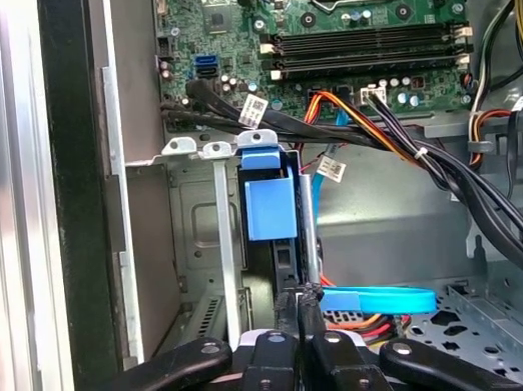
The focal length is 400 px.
Would a 1 cm slot accommodate the blue plastic latch at 271,210 widthwise?
Options: No | Yes
Answer: No
Need depth of the blue plastic latch at 271,210 from the camera.
Options: 38 cm | 17 cm | 8 cm | 4 cm
Answer: 17 cm
